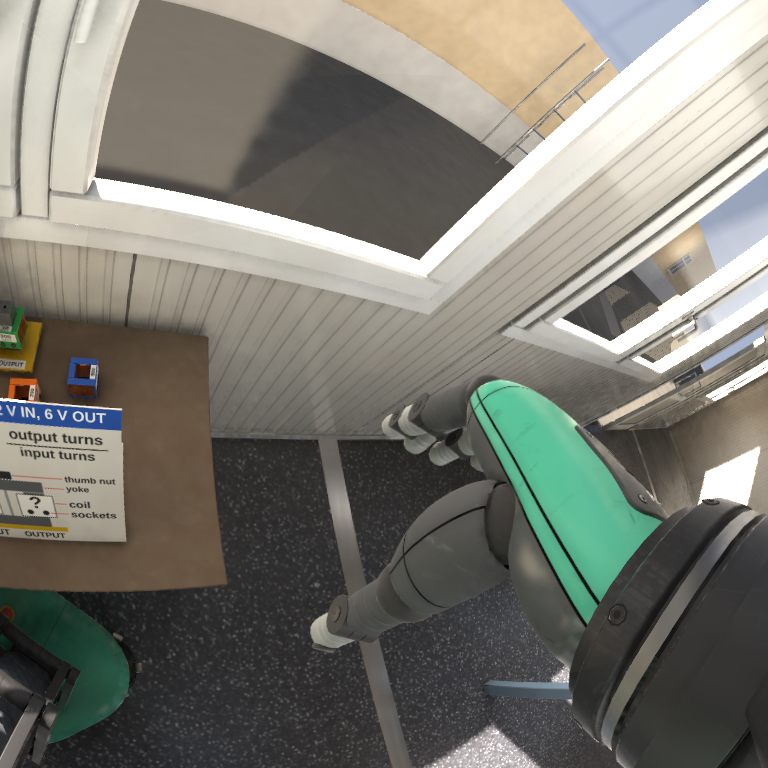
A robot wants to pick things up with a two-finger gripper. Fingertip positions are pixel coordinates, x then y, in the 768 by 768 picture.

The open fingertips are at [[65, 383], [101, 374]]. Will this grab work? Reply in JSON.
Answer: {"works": true}

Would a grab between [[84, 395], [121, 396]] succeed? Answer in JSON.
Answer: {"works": false, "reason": "finger_hits_object"}

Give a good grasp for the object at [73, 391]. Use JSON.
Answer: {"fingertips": [[65, 377], [101, 380]]}

